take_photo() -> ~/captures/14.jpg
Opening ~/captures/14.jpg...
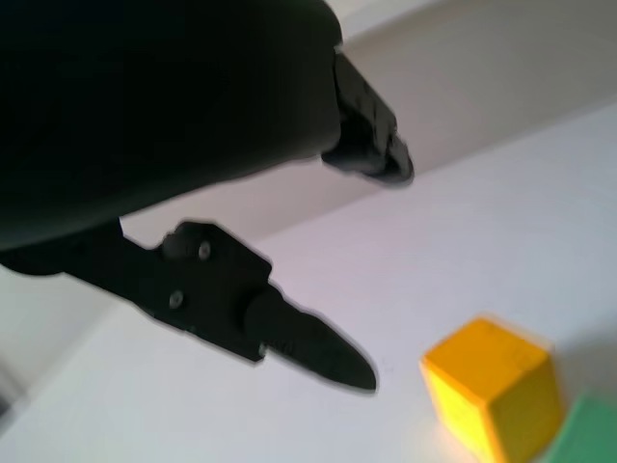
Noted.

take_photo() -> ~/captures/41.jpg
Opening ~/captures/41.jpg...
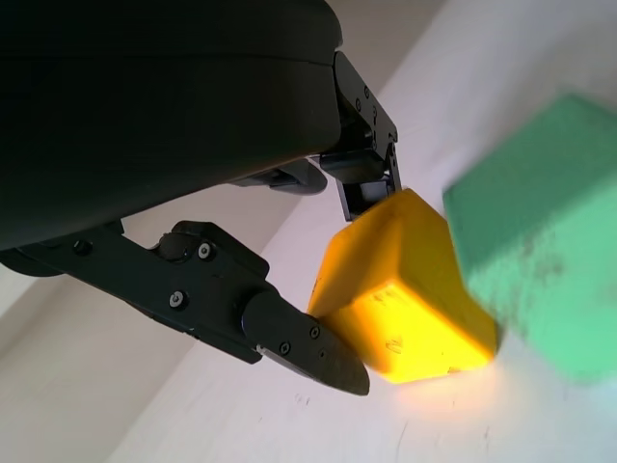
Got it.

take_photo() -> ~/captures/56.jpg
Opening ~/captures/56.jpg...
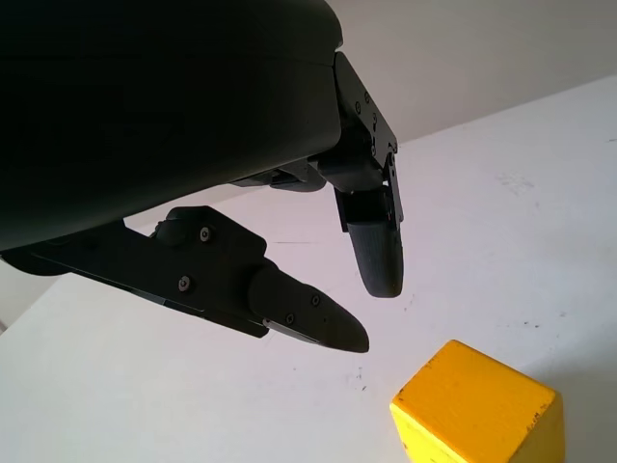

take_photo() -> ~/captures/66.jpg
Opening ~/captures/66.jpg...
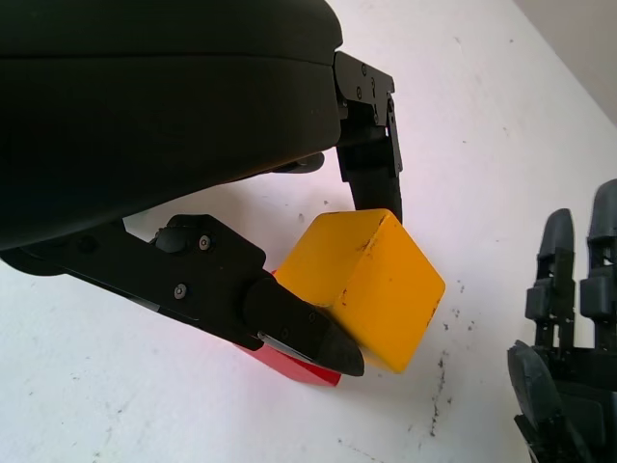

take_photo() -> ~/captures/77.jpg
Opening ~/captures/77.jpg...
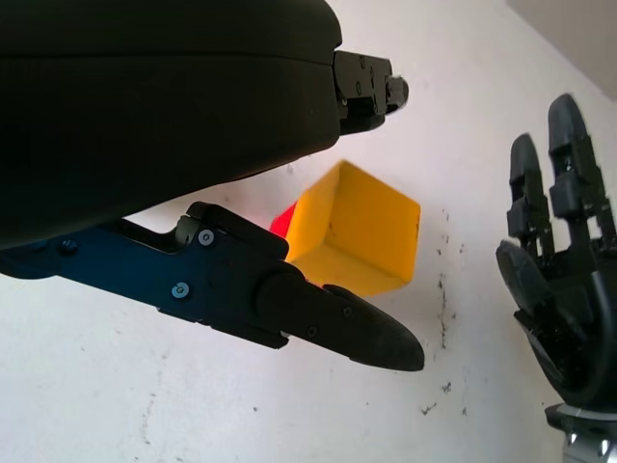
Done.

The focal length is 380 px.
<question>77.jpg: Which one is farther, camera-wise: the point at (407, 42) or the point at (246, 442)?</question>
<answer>the point at (407, 42)</answer>
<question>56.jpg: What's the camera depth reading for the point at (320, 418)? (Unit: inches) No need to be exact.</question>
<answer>9 inches</answer>
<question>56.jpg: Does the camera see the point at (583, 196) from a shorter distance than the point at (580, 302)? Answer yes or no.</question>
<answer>no</answer>
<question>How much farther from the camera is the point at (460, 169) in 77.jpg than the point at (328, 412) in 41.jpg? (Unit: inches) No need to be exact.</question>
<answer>8 inches</answer>
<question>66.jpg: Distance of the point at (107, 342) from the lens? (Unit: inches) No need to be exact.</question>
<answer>8 inches</answer>
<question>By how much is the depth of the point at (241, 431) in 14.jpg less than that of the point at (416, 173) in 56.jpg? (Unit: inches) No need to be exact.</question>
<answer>5 inches</answer>
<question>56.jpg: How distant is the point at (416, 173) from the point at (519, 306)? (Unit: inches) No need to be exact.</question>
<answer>8 inches</answer>
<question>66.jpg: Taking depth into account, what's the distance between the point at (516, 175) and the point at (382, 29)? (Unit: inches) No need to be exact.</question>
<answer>8 inches</answer>
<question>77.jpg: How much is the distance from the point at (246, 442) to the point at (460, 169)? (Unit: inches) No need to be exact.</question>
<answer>13 inches</answer>
